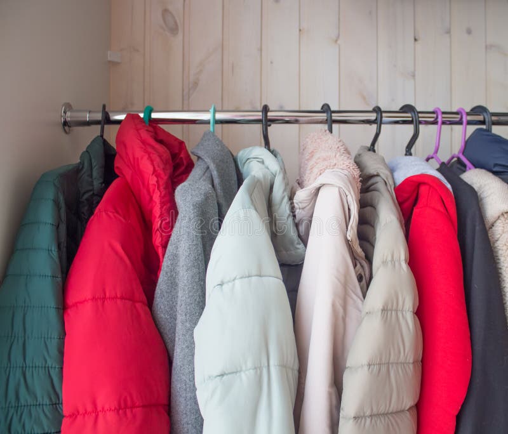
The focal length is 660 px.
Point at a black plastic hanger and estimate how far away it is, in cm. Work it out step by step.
Position in the image: (414, 126)
Endpoints: (411, 104), (412, 154)
Apparent span = sqrt((412 - 411)^2 + (154 - 104)^2) = 50 px
Physical span ≈ 8.7 cm
Depth = focal length * physical span / apparent span = 660 * 8.7 / 50 = 114.8 cm
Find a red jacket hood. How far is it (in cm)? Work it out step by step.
Position in the image: (153, 173)
Endpoints: (138, 115), (159, 271)
Apparent span = sqrt((159 - 138)^2 + (271 - 115)^2) = 157 px
Physical span ≈ 24.8 cm
Depth = focal length * physical span / apparent span = 660 * 24.8 / 157 = 104.3 cm
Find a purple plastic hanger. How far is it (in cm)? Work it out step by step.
Position in the image: (462, 142)
Endpoints: (461, 107), (465, 169)
Apparent span = sqrt((465 - 461)^2 + (169 - 107)^2) = 62 px
Physical span ≈ 10.8 cm
Depth = focal length * physical span / apparent span = 660 * 10.8 / 62 = 115.0 cm
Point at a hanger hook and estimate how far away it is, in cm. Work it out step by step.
Position in the image: (437, 136)
Endpoints: (437, 162), (439, 108)
Apparent span = sqrt((439 - 437)^2 + (162 - 108)^2) = 54 px
Physical span ≈ 9.7 cm
Depth = focal length * physical span / apparent span = 660 * 9.7 / 54 = 118.6 cm
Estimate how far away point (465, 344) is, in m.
0.92
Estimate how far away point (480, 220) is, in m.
0.99
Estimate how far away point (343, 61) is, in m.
1.48
